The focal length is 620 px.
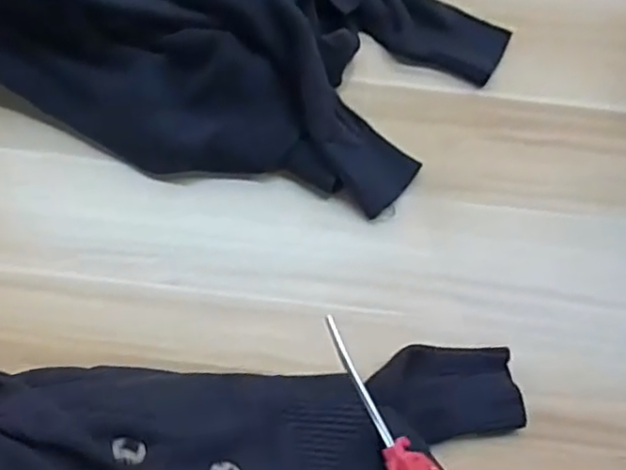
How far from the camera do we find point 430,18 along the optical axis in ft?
2.534

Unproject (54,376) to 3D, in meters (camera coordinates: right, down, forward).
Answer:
(-0.233, 0.128, 0.514)

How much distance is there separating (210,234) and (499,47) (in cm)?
40.7

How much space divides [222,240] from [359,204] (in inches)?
5.93

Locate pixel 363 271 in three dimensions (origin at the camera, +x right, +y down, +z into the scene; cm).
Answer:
(4.8, 4.0, 66.7)

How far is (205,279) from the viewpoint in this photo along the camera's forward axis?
62.6 centimetres

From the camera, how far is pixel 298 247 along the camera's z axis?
65.8 centimetres

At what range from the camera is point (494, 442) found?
2.027ft

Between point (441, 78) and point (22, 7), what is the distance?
46.5 cm

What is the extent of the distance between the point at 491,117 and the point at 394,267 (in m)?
0.215

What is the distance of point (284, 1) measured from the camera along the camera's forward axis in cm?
63.5

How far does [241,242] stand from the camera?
647mm

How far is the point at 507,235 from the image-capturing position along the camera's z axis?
0.717m

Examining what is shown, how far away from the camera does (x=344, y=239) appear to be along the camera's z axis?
2.211ft

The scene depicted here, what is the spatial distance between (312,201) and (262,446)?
0.916 ft

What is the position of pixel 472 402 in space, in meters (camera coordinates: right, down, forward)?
(0.145, 0.161, 0.608)

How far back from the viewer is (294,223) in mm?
666
